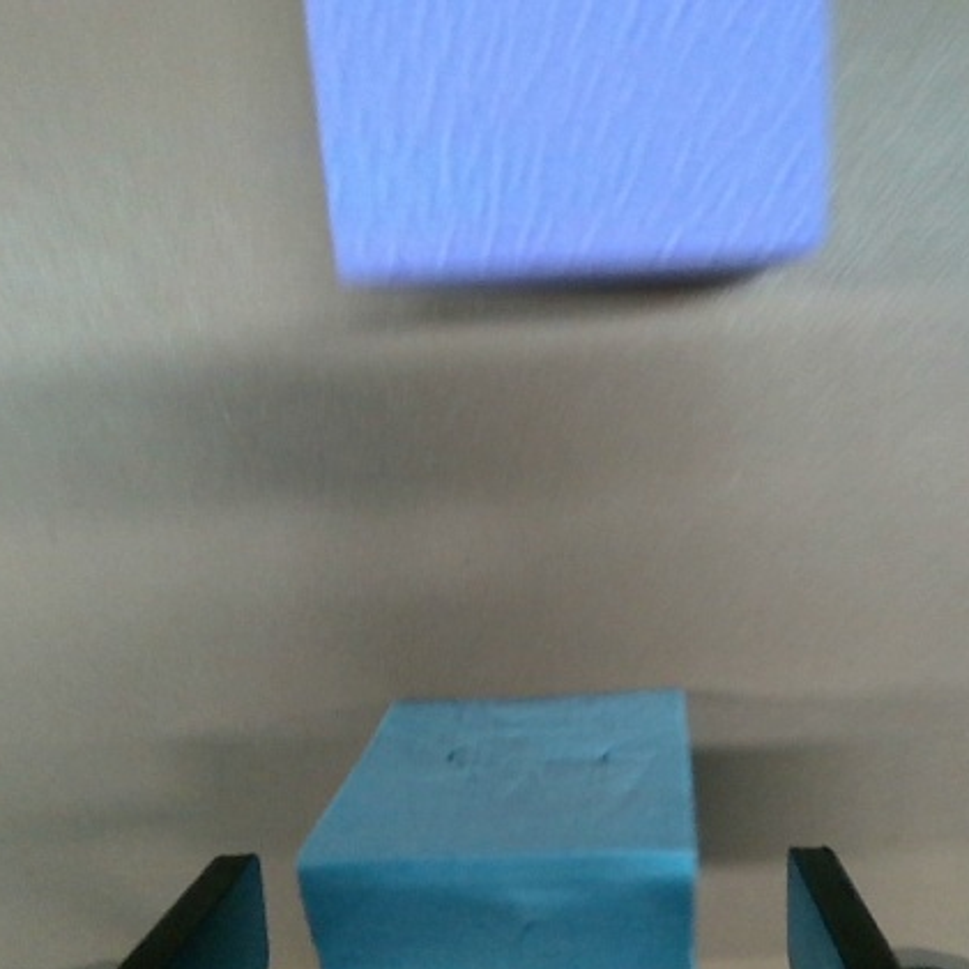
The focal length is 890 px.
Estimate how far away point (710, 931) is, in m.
0.197
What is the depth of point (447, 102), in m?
0.103
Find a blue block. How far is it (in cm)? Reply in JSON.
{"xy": [500, 910], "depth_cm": 13.1}
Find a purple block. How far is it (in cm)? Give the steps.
Location: (569, 125)
Edges: (321, 142), (829, 142)
Size in pixels = 829 - 321 = 508 px
True size ≈ 5.9 cm
Depth = focal length * true size / size in pixels = 890 * 5.9 / 508 = 10.3 cm
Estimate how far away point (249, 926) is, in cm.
14.3
